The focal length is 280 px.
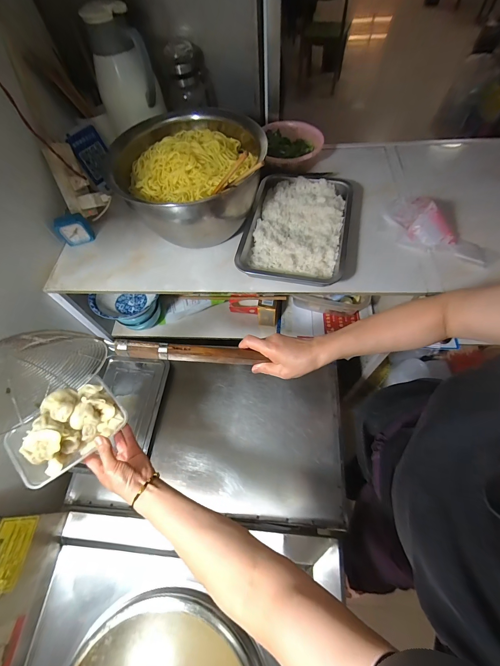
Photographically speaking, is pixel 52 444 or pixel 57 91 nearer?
pixel 52 444

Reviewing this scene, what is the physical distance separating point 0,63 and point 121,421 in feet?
2.206

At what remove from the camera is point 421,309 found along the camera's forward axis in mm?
409

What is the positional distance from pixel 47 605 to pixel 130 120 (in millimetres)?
999

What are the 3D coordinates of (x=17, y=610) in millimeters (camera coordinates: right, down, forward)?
(-369, 441, 445)

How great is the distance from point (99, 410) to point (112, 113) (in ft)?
2.196

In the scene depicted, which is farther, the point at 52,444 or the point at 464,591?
the point at 52,444

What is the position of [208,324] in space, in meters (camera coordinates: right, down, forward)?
(-0.119, -0.025, 0.812)

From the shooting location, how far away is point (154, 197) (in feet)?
1.805

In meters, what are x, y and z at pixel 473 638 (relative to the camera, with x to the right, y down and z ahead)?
(0.130, 0.178, 0.163)

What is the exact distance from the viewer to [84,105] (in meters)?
0.632

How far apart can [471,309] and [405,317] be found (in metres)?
0.079

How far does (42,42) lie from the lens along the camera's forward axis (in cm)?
56.1

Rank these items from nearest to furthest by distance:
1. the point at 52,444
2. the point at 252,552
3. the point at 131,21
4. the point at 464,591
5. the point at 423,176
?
the point at 464,591 → the point at 252,552 → the point at 52,444 → the point at 131,21 → the point at 423,176

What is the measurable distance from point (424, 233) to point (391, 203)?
10.1 centimetres

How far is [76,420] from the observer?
45.7 cm

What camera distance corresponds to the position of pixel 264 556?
12.83 inches

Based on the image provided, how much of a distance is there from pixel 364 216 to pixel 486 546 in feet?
1.998

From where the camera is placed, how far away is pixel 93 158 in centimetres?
67.6

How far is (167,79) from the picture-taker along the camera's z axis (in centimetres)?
63.6

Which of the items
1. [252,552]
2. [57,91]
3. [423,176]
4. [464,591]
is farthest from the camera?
[423,176]

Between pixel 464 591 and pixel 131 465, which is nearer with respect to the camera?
pixel 464 591

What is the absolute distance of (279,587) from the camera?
27.6cm
